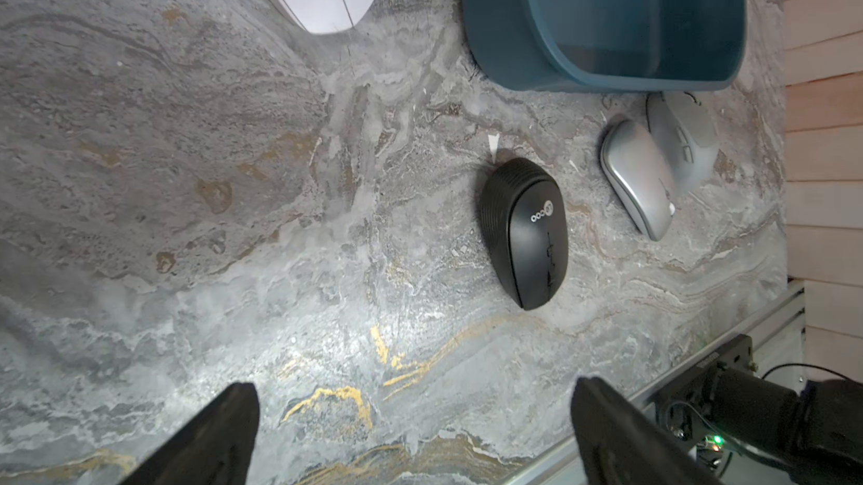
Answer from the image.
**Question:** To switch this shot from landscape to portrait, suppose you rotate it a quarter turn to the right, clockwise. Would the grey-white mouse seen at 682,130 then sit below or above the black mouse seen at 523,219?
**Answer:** below

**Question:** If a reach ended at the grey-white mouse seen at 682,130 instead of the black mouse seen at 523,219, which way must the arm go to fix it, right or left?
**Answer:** left

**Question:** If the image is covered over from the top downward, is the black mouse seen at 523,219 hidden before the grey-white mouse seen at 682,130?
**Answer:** no

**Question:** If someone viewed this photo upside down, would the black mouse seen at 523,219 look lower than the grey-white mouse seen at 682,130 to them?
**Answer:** no

